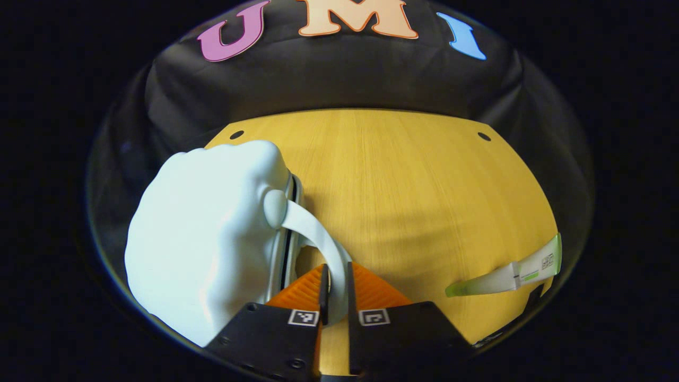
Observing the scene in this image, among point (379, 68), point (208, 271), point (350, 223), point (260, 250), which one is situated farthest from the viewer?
point (379, 68)

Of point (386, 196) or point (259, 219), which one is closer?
point (259, 219)

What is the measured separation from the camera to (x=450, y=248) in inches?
8.37

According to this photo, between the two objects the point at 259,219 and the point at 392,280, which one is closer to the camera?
the point at 259,219

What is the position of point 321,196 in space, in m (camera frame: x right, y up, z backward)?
(-0.031, -0.003, -0.299)

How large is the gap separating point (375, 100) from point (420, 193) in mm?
405

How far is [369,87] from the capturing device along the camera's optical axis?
432mm

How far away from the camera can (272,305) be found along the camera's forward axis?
0.242ft

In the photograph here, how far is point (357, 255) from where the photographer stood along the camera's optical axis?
0.224 m

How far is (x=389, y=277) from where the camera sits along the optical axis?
0.655 ft

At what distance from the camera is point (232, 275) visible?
0.090 metres

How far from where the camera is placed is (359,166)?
1.108 ft

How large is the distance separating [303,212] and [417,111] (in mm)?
580

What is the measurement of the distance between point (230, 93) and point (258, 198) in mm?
614

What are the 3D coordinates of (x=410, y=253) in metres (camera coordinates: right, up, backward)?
(0.104, -0.098, -0.219)

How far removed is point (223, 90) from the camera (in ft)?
1.306

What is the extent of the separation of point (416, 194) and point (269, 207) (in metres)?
0.249

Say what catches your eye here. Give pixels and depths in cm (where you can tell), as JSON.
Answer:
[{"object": "skin care tube", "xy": [509, 273]}, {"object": "suitcase", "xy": [204, 239], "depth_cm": 9.6}]
